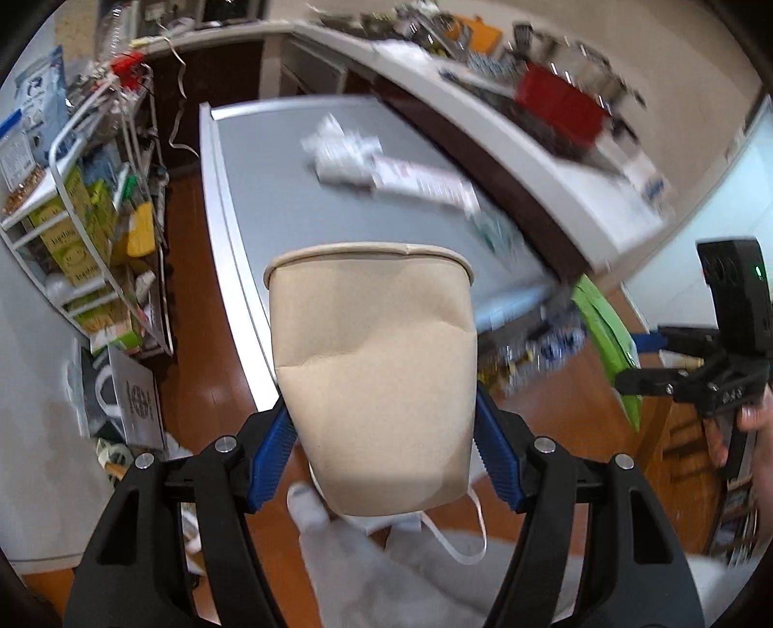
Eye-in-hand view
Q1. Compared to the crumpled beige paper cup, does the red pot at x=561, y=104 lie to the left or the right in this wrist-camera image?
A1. Right

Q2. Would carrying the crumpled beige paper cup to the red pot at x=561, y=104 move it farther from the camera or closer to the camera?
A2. Farther

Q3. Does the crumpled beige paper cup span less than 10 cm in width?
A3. Yes

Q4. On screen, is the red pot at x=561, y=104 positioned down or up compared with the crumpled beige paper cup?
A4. Up

